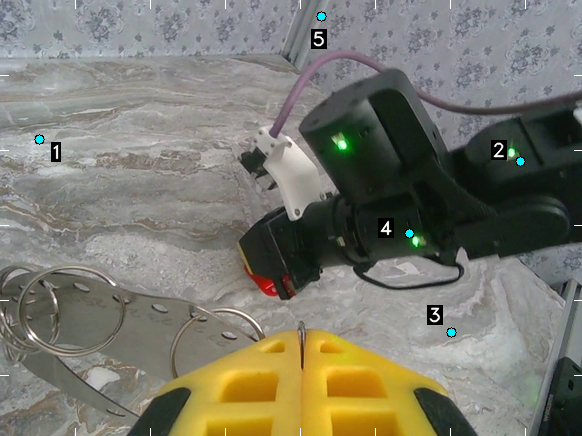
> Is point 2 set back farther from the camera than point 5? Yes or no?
No
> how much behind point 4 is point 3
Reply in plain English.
The extra depth of point 3 over point 4 is 187 millimeters.
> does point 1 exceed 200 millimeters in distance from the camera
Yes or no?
Yes
